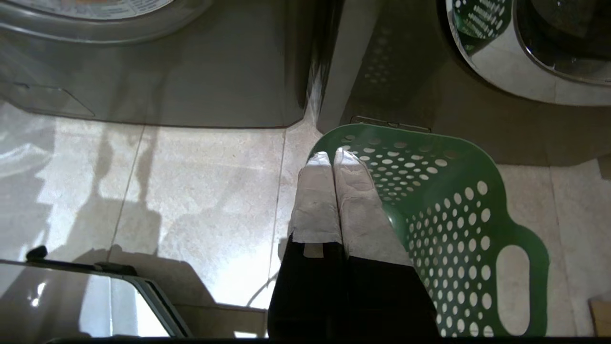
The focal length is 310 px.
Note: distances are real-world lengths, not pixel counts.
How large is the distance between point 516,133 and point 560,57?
9.83 inches

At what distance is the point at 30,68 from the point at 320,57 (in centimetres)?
51.4

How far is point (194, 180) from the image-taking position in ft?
2.353

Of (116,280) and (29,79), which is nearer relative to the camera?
(116,280)

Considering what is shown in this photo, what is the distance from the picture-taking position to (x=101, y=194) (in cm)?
69.1

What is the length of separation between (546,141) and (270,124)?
1.974 feet

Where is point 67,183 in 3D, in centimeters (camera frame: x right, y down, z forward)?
(-54.1, 2.4, 69.2)

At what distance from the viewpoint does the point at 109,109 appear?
670 millimetres

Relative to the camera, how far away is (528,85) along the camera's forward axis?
441mm

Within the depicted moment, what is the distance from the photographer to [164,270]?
0.649 m

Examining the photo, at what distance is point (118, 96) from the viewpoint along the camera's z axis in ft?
2.019

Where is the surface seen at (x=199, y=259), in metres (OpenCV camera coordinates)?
(-0.231, 0.185, 0.662)

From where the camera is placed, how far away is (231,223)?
2.272ft

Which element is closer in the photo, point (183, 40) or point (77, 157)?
point (183, 40)

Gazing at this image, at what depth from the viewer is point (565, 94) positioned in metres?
0.447

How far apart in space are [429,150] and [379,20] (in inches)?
7.94

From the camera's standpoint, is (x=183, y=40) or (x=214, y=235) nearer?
(x=183, y=40)
